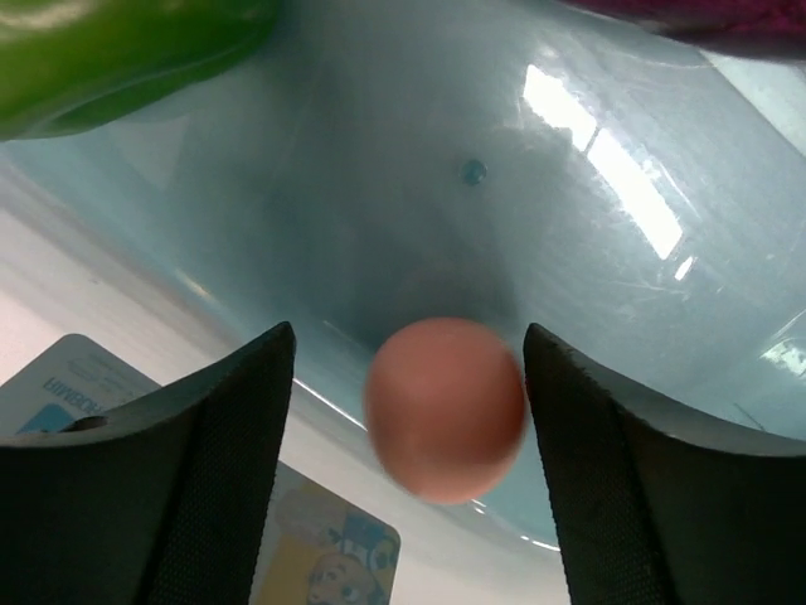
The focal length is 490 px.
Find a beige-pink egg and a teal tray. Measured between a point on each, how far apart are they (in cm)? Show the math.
Beige-pink egg: pixel (443, 406), depth ≈ 12.2 cm
Teal tray: pixel (606, 253), depth ≈ 13.9 cm
Difference in the image plane ≈ 6.2 cm
Depth difference = 13.9 - 12.2 = 1.7 cm
Total distance = √(difference in the image plane² + depth difference²) = √(6.2² + 1.7²) = 6.4 cm
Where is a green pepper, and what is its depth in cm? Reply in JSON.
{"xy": [113, 58], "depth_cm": 9.5}
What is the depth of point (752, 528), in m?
0.052
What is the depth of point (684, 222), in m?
0.133
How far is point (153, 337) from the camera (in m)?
0.162
